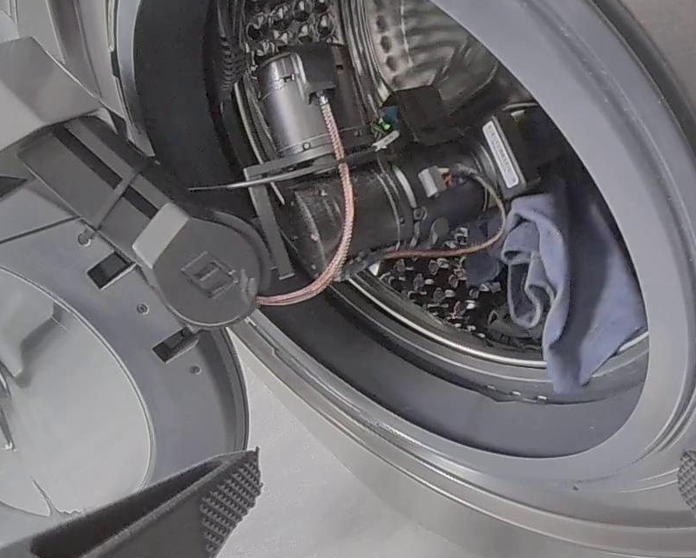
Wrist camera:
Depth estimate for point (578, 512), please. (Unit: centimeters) The distance from the camera to point (578, 512) is 24.2 centimeters.
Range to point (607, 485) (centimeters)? The range from the camera to point (607, 485) is 19.0 centimeters.
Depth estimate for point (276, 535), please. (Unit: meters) Point (276, 535) sits 0.743 meters from the camera.
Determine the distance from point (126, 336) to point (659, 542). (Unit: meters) As the crow flies, point (126, 336) to point (659, 542) is 0.394 meters.
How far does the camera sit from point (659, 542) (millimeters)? Point (659, 542) appears at a camera distance of 194 millimeters.
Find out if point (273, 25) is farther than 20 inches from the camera no
